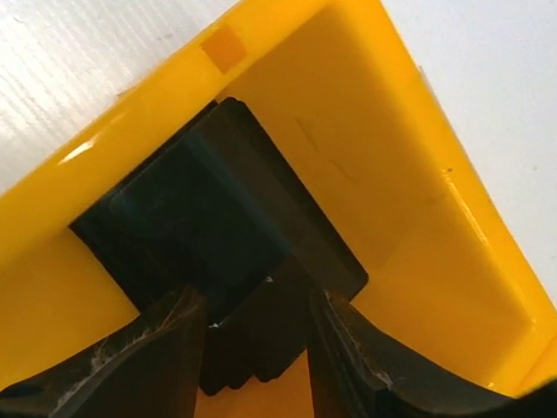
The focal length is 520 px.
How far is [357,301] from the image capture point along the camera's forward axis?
0.195m

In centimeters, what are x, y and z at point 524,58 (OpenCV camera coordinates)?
(11.2, -6.9, 24.1)

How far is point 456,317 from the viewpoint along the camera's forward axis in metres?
0.153

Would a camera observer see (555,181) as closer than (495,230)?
No

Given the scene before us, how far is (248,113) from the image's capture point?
0.558 feet

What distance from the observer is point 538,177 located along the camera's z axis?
0.251m

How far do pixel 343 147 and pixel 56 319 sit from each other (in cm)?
10.0

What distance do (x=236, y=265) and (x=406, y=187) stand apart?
0.064 meters

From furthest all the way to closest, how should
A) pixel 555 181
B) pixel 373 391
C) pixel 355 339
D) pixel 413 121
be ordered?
pixel 555 181 → pixel 413 121 → pixel 355 339 → pixel 373 391

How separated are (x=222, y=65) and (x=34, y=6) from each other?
88 mm

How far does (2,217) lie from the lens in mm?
82

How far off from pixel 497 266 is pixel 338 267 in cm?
6.7

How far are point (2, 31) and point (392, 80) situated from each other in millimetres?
111

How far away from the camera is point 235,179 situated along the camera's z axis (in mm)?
168

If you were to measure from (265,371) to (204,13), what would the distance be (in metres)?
0.124

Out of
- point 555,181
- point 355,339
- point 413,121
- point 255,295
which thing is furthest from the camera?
point 555,181

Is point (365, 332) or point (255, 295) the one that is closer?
point (365, 332)

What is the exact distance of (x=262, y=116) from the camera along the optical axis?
0.167 metres

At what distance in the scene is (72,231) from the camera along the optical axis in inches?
6.15

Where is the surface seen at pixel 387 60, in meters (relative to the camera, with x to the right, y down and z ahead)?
(0.023, -0.032, 0.112)

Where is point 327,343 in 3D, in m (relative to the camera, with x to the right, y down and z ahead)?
(0.010, 0.028, 0.107)

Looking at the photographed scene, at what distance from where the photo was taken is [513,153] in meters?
0.242

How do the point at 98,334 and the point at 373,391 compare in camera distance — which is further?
the point at 98,334
